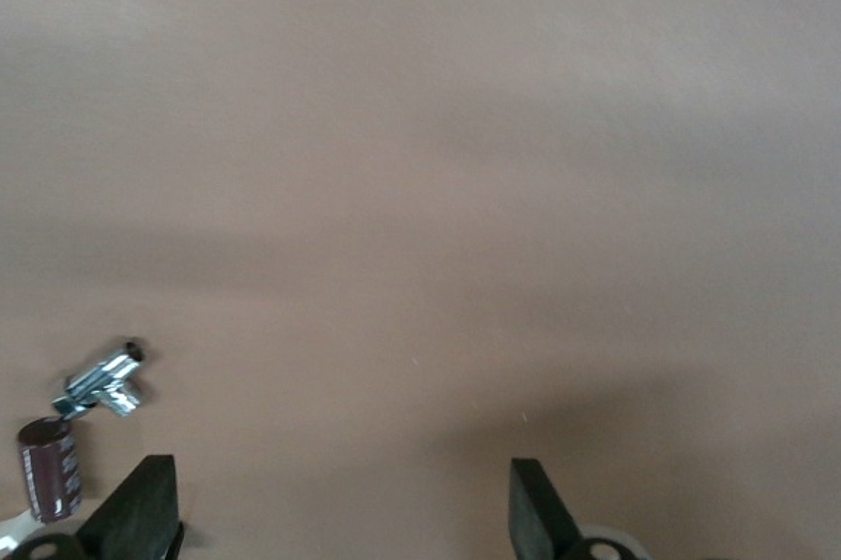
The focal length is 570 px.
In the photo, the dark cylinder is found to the left of the gripper.
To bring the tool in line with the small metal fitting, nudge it left.
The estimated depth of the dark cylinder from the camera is 13.6 inches.
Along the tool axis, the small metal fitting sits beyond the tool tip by 6.7 inches.
